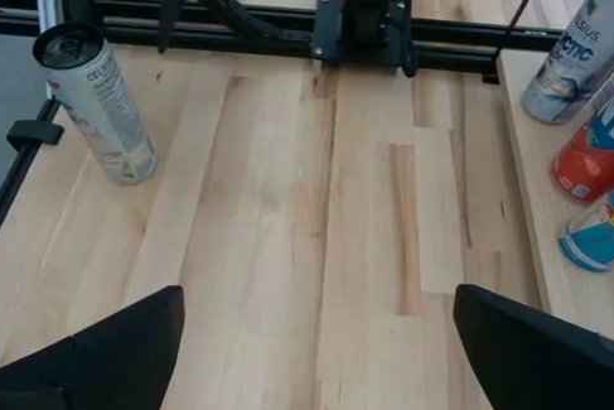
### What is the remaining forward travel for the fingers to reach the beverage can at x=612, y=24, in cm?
27.3 cm.

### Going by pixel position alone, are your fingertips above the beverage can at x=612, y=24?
No.

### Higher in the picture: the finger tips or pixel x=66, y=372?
The finger tips.

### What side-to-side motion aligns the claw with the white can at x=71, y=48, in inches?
7.0 in left.

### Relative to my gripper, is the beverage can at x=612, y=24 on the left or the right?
Right.

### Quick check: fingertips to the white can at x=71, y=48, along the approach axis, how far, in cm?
25.1 cm.

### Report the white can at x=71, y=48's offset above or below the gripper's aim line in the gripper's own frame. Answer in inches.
3.0 in up.

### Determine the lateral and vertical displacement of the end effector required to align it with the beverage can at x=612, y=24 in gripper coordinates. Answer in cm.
25.6 cm right; 9.5 cm up.

